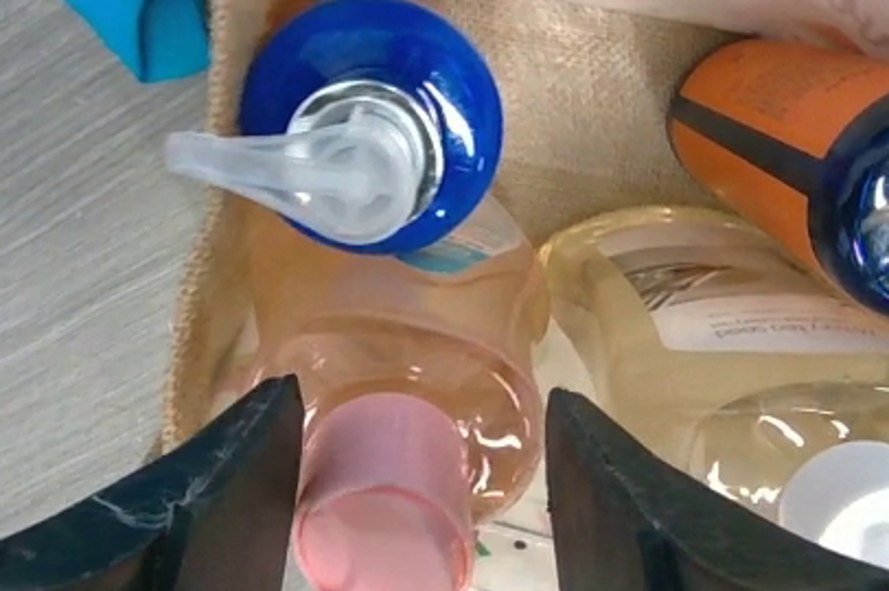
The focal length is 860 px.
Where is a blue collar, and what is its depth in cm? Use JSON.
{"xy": [320, 44], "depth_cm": 17.1}
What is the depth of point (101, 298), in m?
0.335
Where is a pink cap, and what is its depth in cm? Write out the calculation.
Pixel: (384, 543)
Edge pixels: (298, 515), (469, 515)
Size in the image = 469 - 298 = 171 px
Physical size: about 2.7 cm
Depth = focal length * physical size / size in the image = 860 * 2.7 / 171 = 13.6 cm
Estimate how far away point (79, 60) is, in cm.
30.2
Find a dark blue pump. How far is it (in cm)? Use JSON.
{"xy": [806, 145], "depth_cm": 20.3}
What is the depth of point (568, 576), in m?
0.123
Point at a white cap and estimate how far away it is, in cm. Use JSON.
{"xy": [874, 508], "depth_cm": 16.1}
